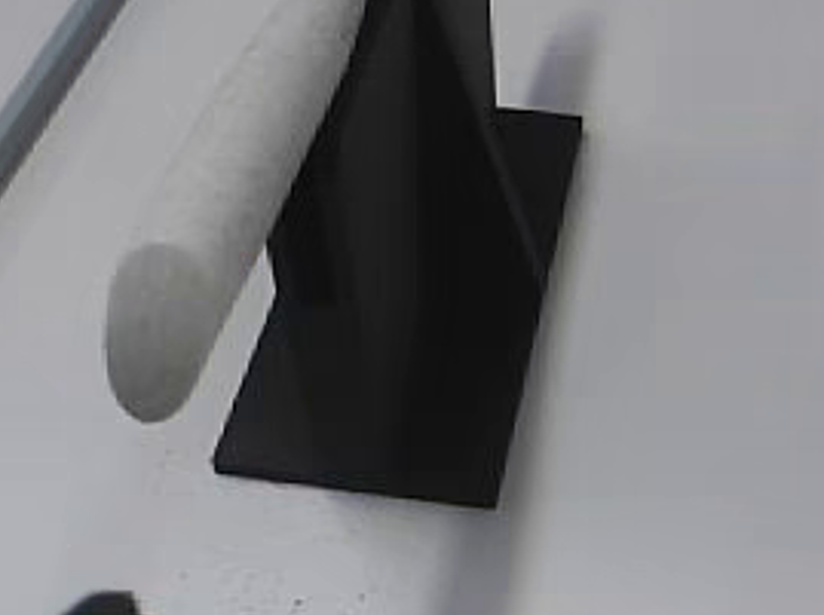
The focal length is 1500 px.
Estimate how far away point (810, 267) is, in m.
0.461
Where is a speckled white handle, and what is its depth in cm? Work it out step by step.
Location: (228, 185)
Endpoints: (189, 138), (290, 189)
Size in the image = √((290 - 189)² + (189 - 138)²) = 113 px
Physical size ≈ 2.1 cm
Distance = focal length · physical size / size in the image = 1500 · 2.1 / 113 = 27.9 cm
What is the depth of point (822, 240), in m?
0.469
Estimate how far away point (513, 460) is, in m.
0.414
